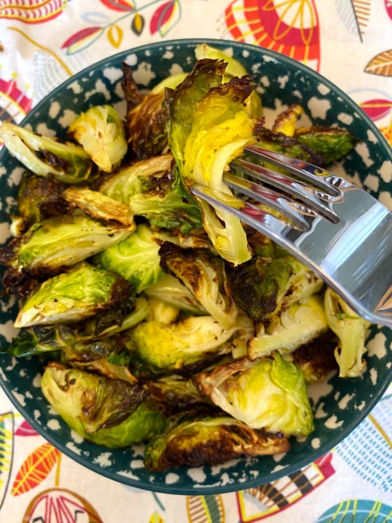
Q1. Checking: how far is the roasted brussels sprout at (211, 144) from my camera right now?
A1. about 6.1 inches

